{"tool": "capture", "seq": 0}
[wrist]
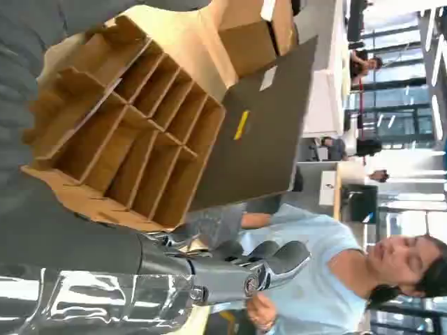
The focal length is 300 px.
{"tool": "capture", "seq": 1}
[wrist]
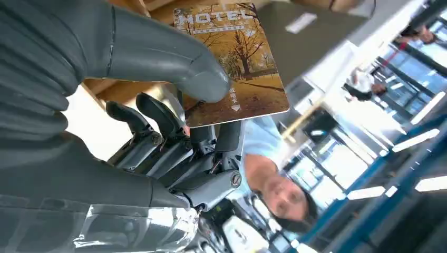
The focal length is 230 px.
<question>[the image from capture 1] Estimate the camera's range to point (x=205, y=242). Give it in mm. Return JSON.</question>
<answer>{"result_mm": 2045}</answer>
